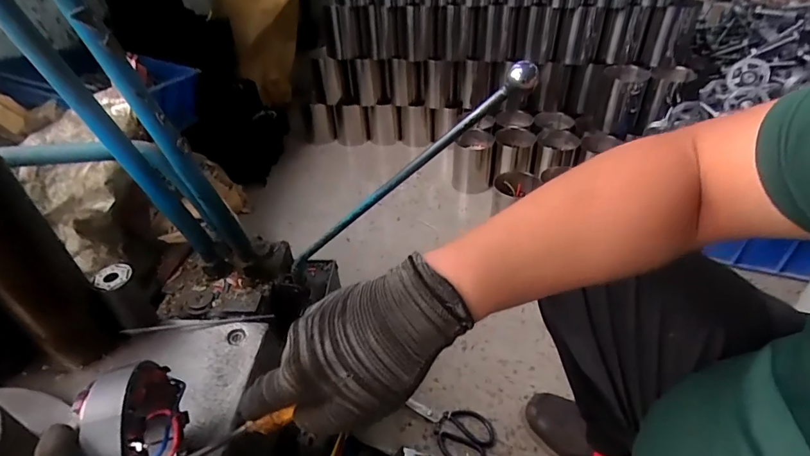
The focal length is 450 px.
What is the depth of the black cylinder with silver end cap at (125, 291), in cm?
47.8
